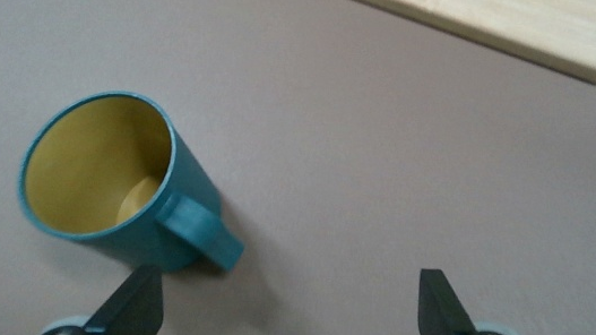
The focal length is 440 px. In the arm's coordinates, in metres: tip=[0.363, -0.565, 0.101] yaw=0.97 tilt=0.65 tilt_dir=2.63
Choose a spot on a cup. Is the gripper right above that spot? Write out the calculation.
Cup: at (112, 180)
Going straight down, the gripper lands at: (316, 331)
Offset right in the image ≈ -0.132 m
Offset up in the image ≈ 0.090 m
Image right, in the arm's axes = (cos(yaw), sin(yaw)) = (cos(0.97), sin(0.97)) = (0.565, 0.825)
Image up, in the arm's axes = (-sin(yaw), cos(yaw)) = (-0.825, 0.565)
Move = offset right * image right + offset up * image up = -0.132 * (0.565, 0.825) + 0.090 * (-0.825, 0.565) = (-0.149, -0.058) m
Target = tip + move = (0.363, -0.565) + (-0.149, -0.058) = (0.214, -0.623) m
Length of the move = sqrt((-0.149)^2 + (-0.058)^2) = 0.160 m
Lined up (within 0.02 m)? 0.160 >= 0.02, so no
